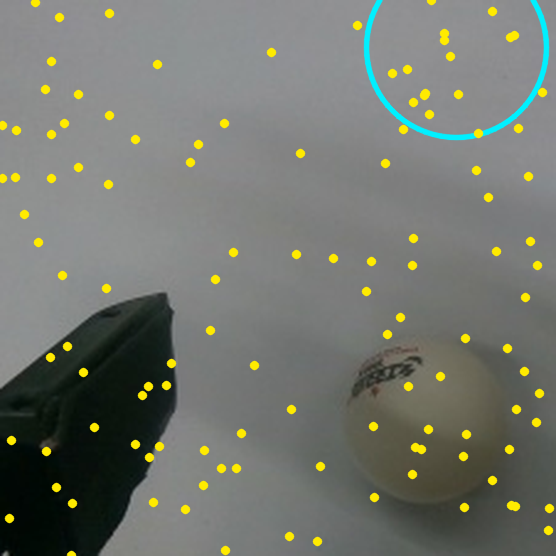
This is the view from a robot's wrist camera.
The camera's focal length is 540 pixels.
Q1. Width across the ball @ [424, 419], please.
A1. 0.037m

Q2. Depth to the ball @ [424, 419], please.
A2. 0.120m

